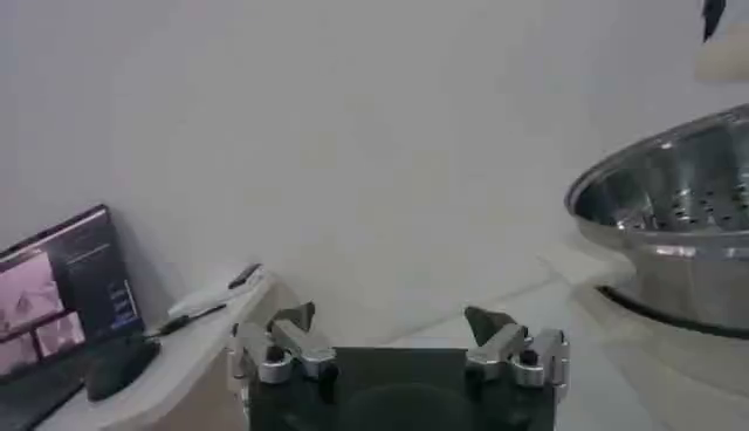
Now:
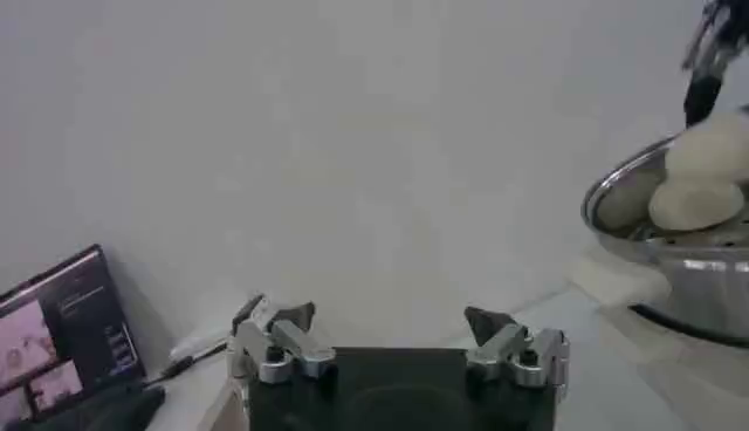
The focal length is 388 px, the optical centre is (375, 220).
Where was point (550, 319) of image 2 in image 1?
[535, 306]
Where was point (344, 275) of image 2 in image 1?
[339, 250]
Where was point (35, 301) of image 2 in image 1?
[44, 254]
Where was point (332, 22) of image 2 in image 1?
out of view
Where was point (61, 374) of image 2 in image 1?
[65, 324]
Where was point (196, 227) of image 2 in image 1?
[199, 193]
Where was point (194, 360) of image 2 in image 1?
[190, 319]
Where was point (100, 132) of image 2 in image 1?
[112, 95]
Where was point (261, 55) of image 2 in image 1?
[272, 28]
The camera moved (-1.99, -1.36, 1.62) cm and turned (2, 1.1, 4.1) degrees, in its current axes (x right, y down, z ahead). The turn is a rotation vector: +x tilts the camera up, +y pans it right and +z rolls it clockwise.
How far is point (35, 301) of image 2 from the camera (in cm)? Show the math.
In image 1: (44, 254)
Lens distortion: small
Corrected for the turn = (44, 254) rotated by (-2, -1.1, -4.1) degrees = (33, 293)
Parallax in y = 293 − 301 = -8 px, too small to triangulate
Depth by eye ≈ 75.9 cm
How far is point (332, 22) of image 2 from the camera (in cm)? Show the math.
In image 1: out of view, so can't triangulate
Depth by eye ≈ 61.2 cm
